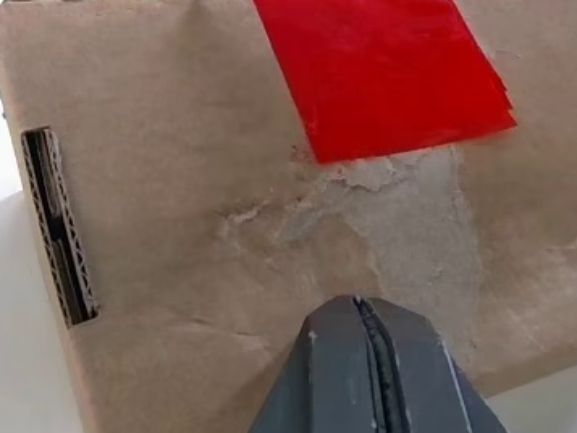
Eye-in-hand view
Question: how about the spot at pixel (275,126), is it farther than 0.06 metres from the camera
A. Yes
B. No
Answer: A. Yes

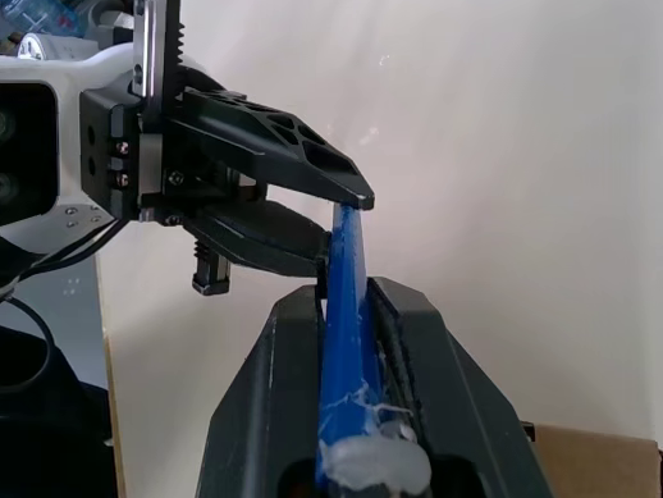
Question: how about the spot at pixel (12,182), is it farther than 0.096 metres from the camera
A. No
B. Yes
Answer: B. Yes

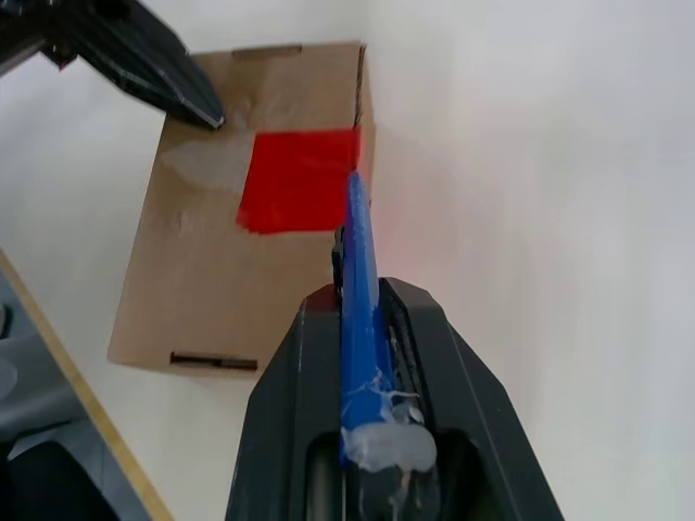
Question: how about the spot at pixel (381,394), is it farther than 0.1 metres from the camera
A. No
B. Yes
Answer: A. No

